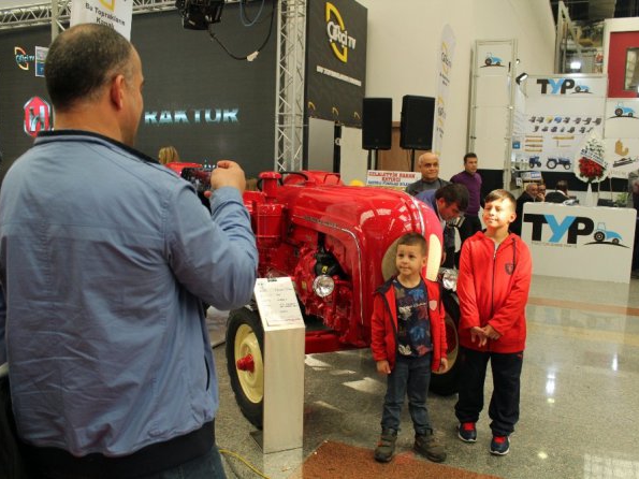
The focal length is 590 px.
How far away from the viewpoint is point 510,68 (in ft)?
30.6

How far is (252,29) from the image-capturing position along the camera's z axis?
9003 millimetres

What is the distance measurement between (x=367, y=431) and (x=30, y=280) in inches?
96.1

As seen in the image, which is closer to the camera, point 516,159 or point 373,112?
point 373,112

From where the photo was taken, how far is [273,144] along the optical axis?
896 centimetres

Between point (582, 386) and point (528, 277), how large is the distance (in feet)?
4.54

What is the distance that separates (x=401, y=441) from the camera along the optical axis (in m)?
3.02

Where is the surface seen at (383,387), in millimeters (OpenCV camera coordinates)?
(411, 942, 3749)

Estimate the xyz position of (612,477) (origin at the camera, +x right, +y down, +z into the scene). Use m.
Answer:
(1.35, 1.10, 2.70)

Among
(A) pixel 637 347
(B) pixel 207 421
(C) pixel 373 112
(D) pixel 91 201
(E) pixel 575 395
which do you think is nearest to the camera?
(D) pixel 91 201

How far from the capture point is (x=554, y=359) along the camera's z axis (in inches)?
171

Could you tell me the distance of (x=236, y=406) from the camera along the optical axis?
3.42 metres

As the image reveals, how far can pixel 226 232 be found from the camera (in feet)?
3.80

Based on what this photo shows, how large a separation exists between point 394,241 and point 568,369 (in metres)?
1.98

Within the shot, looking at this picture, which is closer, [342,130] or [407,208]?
[407,208]

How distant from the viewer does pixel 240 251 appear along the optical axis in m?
1.12

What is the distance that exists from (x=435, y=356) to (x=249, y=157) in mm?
6783

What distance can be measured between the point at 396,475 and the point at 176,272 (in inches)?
78.8

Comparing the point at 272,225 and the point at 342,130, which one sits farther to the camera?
the point at 342,130

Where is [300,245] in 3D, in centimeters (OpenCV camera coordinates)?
(-13, 4, 384)

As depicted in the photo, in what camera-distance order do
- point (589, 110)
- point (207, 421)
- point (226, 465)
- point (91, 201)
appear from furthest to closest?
point (589, 110), point (226, 465), point (207, 421), point (91, 201)

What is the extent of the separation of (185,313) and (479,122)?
9.34 m

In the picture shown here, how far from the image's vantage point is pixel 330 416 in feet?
10.8
